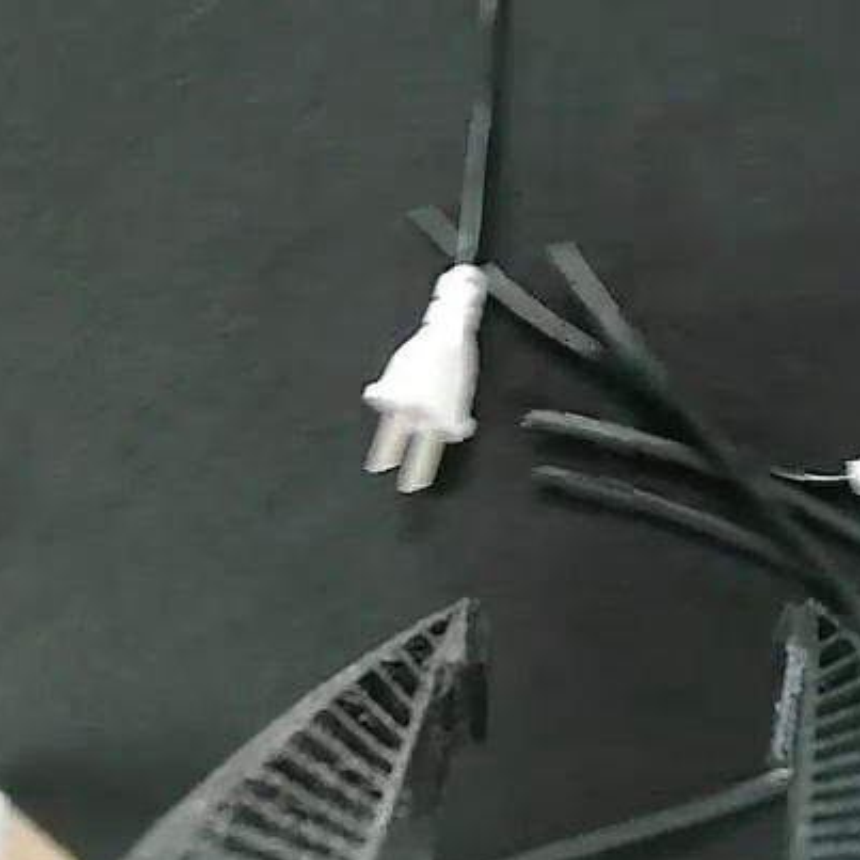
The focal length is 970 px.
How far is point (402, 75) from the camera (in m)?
0.25
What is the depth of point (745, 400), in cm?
22.4
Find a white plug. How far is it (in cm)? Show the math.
Position in the image: (421, 395)
Opposite edges: (378, 472), (481, 315)
Size in the image = √((481 − 378)² + (472 − 315)²) = 188 px
True size ≈ 4.5 cm
Depth = focal length × true size / size in the image = 970 × 4.5 / 188 = 23.2 cm
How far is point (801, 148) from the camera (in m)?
0.23
